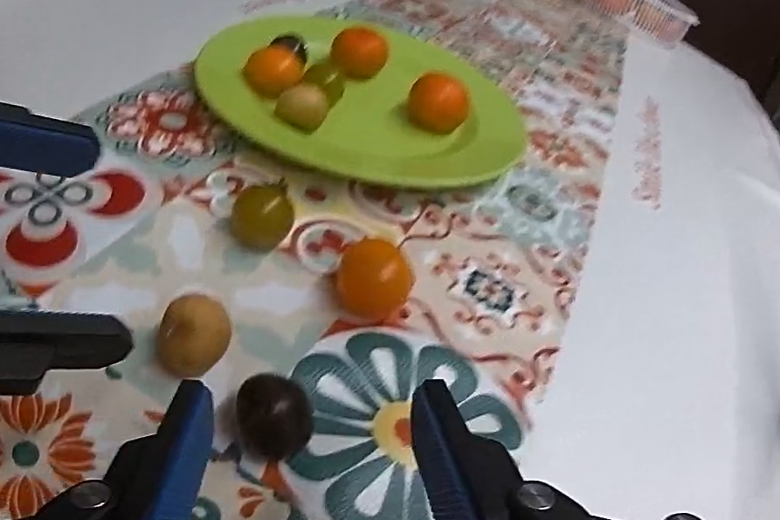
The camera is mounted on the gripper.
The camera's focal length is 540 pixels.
**Question:** With image rows numbered from the top starting at zero, is the row number of the tan round fruit at pixel [195, 329] larger than that of the dark purple fruit at pixel [272, 408]?
**Answer:** no

**Question:** To crop away whatever lies beyond the orange at pixel [374, 278], on the side opposite the tan round fruit at pixel [195, 329], which edge of the image would you trim, right or left?
**Answer:** right

